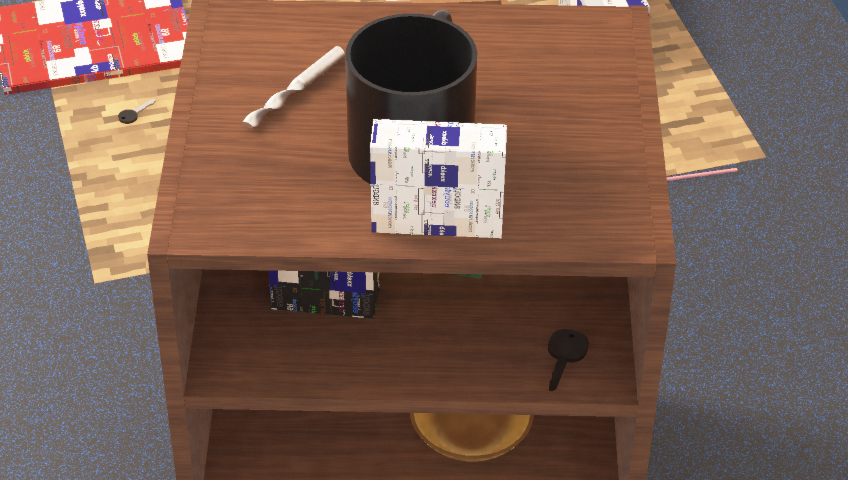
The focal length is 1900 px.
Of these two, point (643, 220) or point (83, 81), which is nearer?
point (643, 220)

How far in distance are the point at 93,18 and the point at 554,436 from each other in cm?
83.2

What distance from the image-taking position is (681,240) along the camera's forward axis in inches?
70.59

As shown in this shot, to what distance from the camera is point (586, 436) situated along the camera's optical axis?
1428mm

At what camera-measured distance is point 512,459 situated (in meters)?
1.412

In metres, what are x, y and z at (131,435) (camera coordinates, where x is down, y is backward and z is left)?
(0.166, -1.615, 0.248)

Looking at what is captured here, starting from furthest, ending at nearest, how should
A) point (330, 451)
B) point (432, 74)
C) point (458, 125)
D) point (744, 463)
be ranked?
1. point (744, 463)
2. point (330, 451)
3. point (432, 74)
4. point (458, 125)

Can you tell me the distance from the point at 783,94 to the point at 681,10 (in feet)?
0.551

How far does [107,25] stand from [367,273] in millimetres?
806

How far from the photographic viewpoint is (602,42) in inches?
52.93

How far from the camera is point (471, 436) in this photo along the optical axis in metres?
1.422

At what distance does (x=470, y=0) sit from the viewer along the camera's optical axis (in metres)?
1.936

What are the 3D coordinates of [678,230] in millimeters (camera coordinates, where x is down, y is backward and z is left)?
(-9, -1803, -241)

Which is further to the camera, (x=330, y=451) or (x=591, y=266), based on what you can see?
(x=330, y=451)

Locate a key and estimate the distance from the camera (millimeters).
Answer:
(132, 114), 1914 millimeters

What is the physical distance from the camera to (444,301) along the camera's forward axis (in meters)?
1.344

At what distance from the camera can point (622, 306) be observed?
52.83 inches

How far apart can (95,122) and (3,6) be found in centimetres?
21.5
